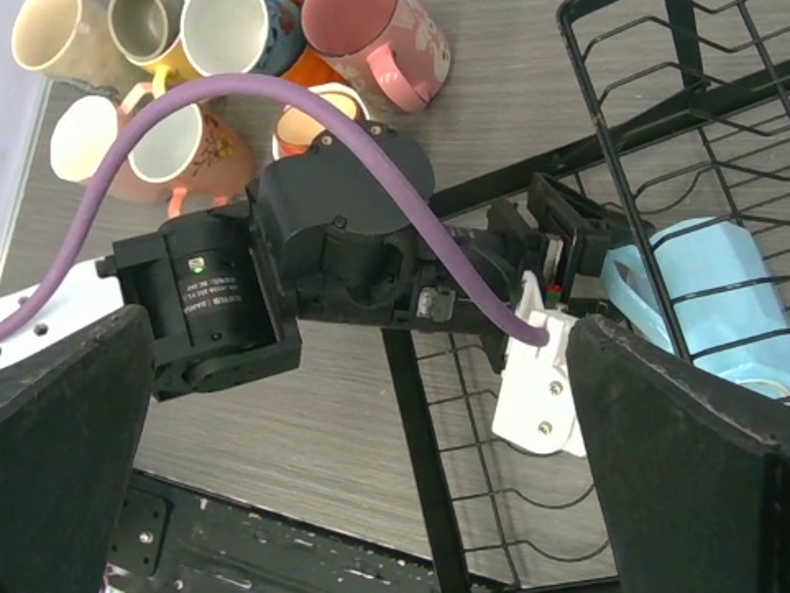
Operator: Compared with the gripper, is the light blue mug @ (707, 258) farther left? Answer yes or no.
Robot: No
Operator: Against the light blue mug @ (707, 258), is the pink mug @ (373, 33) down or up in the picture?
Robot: up
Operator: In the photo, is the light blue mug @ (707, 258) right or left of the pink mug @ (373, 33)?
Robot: right
